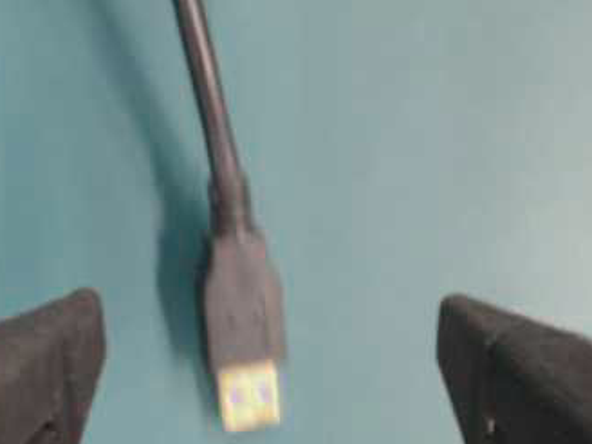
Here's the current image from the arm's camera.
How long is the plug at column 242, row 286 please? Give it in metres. Around 0.043 m.
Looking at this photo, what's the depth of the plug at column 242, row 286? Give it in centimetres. Around 22.8 cm.
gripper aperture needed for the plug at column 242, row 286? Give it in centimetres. Around 1.6 cm.
